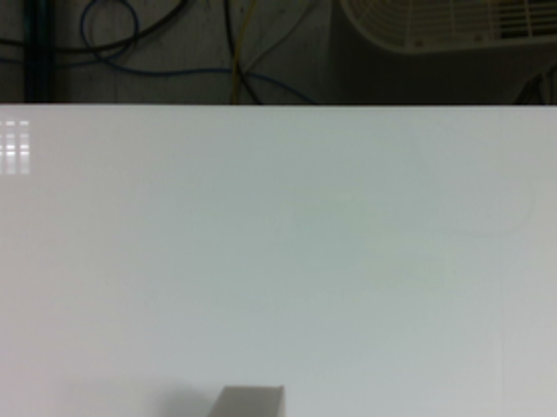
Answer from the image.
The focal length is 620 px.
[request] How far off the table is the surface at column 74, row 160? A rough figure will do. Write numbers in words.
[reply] zero centimetres
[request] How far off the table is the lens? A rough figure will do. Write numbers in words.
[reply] thirty-three centimetres
